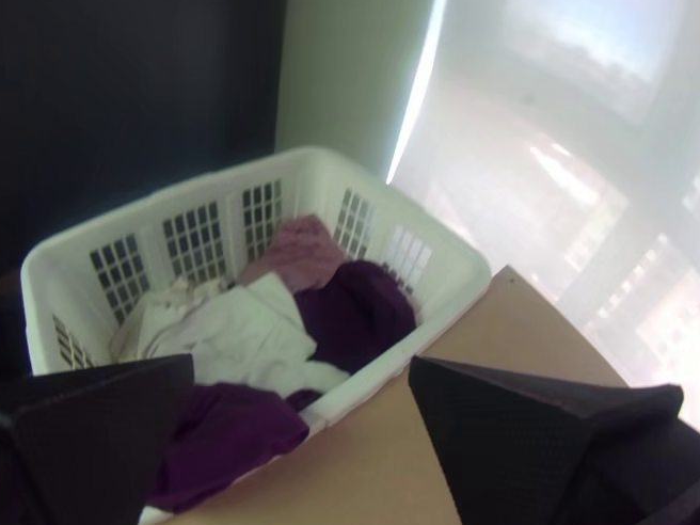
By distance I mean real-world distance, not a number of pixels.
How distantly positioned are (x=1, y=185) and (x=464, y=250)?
1140 millimetres

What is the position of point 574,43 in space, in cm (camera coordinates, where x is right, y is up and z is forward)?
(40.6, 37.5, 46.6)

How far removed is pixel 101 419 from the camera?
5.4 cm

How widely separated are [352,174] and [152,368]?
585 millimetres

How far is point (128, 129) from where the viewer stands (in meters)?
0.88

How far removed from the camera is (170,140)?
1.01 metres

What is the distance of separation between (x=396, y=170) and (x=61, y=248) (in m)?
0.77

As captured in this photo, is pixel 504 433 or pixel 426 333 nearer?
pixel 504 433

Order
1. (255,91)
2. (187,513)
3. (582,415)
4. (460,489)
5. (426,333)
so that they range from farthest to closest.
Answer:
(255,91) > (426,333) > (187,513) > (460,489) > (582,415)

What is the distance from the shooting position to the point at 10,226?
73.5 cm

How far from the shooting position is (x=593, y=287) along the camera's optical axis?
61.1cm

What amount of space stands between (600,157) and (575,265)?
216mm

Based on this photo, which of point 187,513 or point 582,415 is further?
point 187,513

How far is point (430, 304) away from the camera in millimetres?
576

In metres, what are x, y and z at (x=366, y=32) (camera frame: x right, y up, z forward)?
(0.060, 0.580, 0.802)

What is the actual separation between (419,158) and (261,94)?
2.101ft

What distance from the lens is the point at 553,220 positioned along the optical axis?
642 mm

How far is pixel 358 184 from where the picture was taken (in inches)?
24.75

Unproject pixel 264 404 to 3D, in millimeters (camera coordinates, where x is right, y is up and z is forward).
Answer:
(-67, -116, 276)

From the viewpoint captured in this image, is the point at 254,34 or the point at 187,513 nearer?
the point at 187,513

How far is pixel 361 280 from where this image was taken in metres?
0.61

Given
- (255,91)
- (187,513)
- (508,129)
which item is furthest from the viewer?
(255,91)

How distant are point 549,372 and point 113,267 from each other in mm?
636
